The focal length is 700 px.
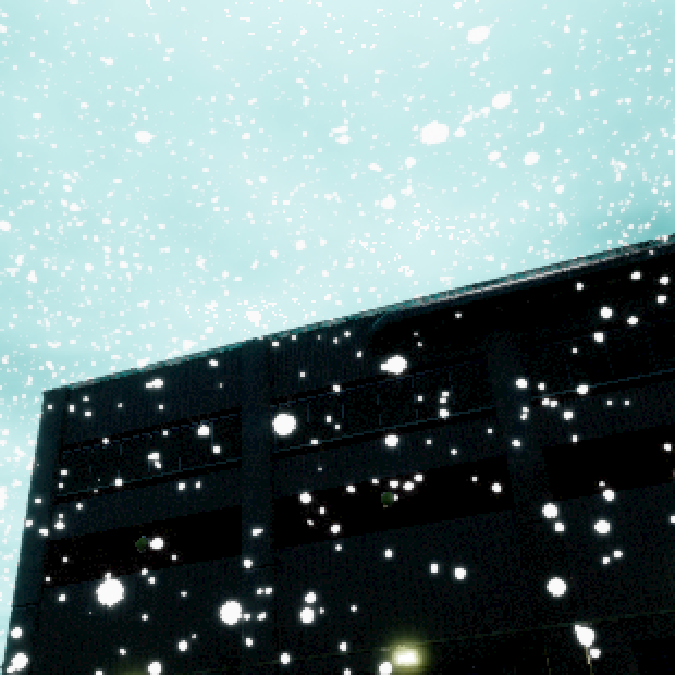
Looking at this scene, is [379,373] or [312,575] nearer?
[312,575]

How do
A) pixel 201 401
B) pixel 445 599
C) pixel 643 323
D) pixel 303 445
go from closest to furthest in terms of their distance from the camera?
pixel 445 599 < pixel 643 323 < pixel 303 445 < pixel 201 401

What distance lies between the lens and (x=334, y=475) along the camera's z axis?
2073 centimetres

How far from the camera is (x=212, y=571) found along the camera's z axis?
2069 cm

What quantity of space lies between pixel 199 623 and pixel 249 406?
21.6 ft

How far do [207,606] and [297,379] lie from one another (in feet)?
23.8

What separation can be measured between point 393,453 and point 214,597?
662 cm

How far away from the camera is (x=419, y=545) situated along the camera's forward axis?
1894cm

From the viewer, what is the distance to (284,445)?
71.9 feet

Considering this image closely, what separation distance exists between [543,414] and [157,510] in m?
12.3

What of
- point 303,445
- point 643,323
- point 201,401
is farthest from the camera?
point 201,401

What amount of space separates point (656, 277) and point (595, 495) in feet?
20.6

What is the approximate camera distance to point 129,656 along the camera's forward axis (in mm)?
20401

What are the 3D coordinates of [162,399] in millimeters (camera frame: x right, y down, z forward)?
(-6010, 2225, 24229)

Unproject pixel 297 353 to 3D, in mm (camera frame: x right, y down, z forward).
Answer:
(-1308, 625, 23150)

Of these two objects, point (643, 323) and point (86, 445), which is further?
point (86, 445)

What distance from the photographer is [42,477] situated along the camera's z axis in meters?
24.2

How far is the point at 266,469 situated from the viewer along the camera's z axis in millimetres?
21357

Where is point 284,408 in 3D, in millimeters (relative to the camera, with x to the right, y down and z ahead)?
(-1692, 2361, 22526)

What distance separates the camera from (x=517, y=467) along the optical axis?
18752 mm

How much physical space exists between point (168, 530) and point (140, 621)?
8.79 ft

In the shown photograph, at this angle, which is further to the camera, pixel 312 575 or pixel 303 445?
pixel 303 445

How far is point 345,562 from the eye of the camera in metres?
19.4
